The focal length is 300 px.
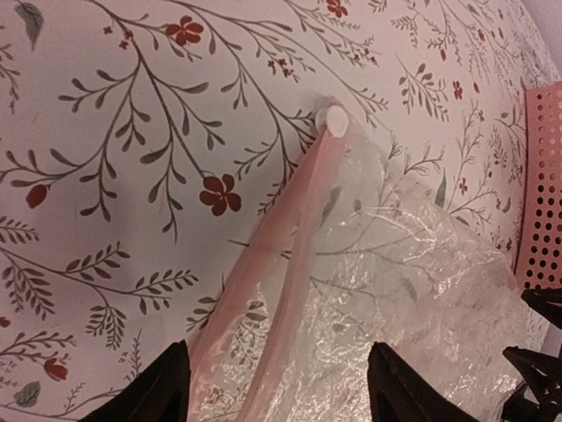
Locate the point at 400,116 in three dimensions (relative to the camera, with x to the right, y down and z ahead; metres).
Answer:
(0.077, -0.057, 0.173)

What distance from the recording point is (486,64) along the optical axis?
0.751 ft

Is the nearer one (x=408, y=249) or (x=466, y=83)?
(x=408, y=249)

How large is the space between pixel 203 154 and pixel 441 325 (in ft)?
0.762

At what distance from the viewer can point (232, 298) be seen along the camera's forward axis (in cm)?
13.4

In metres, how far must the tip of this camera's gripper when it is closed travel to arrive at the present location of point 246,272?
0.050

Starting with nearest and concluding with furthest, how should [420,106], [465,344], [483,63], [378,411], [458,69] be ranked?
[378,411]
[420,106]
[458,69]
[483,63]
[465,344]

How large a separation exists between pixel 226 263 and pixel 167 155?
0.177ft

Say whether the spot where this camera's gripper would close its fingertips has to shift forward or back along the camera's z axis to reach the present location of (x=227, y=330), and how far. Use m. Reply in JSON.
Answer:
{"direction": "forward", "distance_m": 0.041}

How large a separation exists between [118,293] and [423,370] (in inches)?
9.75

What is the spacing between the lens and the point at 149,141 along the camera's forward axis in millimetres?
113

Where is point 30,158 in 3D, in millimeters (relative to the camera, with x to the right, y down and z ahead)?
(-100, -19, 91)

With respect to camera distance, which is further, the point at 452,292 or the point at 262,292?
the point at 452,292

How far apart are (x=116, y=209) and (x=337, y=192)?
107 millimetres

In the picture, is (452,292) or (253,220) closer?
(253,220)

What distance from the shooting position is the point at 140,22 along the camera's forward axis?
10.4 centimetres

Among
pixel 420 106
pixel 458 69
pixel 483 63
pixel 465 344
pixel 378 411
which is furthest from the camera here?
pixel 465 344

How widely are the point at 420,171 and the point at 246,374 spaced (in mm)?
164

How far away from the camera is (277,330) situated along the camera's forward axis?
14.6cm

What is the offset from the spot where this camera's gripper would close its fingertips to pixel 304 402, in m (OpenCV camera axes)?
(0.016, 0.070, 0.066)

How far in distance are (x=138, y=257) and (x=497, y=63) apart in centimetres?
37.0

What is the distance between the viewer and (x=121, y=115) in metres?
0.106

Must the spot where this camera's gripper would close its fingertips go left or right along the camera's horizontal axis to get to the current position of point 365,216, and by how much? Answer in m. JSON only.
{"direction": "right", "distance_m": 0.049}

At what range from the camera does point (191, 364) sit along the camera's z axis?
12.8cm

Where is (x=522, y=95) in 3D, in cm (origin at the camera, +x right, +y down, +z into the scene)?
(31.4, -14.3, 27.9)

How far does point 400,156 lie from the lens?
175 mm

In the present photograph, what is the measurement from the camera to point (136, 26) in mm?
104
